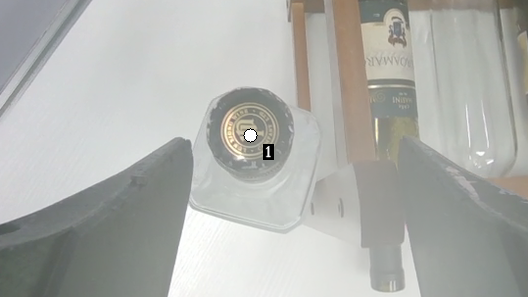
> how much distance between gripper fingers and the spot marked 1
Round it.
About 2 cm.
